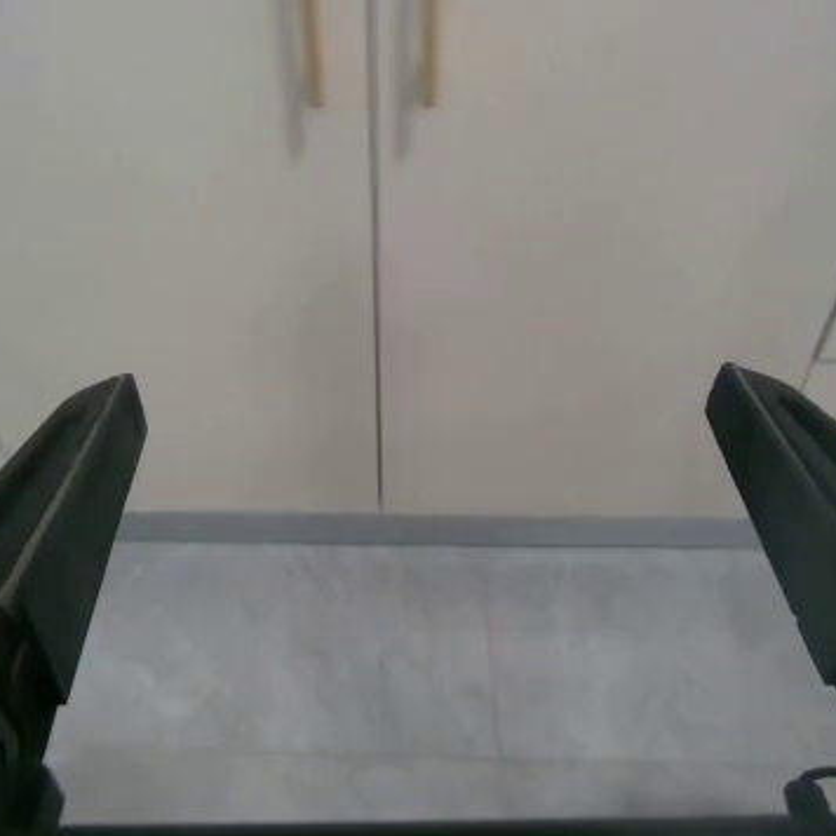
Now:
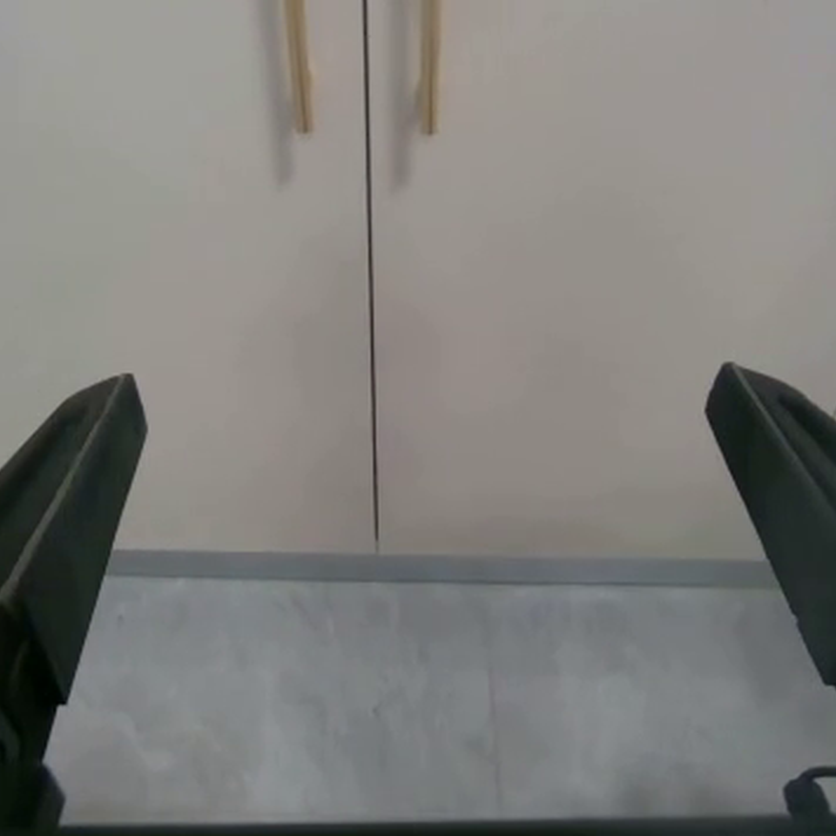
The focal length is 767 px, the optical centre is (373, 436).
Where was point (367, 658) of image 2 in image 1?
[372, 615]
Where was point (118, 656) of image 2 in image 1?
[136, 615]
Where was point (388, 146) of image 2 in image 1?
[391, 121]
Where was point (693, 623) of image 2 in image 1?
[681, 581]
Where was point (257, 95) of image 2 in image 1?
[272, 74]
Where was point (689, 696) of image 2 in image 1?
[676, 647]
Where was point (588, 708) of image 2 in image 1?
[581, 658]
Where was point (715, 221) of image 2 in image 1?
[691, 189]
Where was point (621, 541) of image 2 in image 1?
[611, 500]
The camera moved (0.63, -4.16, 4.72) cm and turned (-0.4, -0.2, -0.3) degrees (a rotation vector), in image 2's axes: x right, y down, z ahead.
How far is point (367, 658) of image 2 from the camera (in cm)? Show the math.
In image 1: (372, 615)
Lens distortion: small
Corrected for the turn = (372, 615) rotated by (0.4, 0.2, 0.3) degrees = (374, 609)
Shift in y = 609 - 658 = -49 px
Pixels from centre = 609 - 436 = 173 px
Depth = (focal length * move down - pixels from centre * move ahead) / shift = (767 * (-4.16) - 173 * 4.72) / (-49) = (-3190.72 - 816.56) / (-49) = -4007.28 / (-49) = 81.8 cm
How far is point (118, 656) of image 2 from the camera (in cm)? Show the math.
In image 1: (136, 615)
Lens distortion: small
Corrected for the turn = (136, 615) rotated by (0.4, 0.2, 0.3) degrees = (138, 608)
Shift in y = 608 - 656 = -48 px
Pixels from centre = 608 - 436 = 172 px
Depth = (focal length * move down - pixels from centre * move ahead) / shift = (767 * (-4.16) - 172 * 4.72) / (-48) = (-3190.72 - 811.84) / (-48) = -4002.56 / (-48) = 83.4 cm
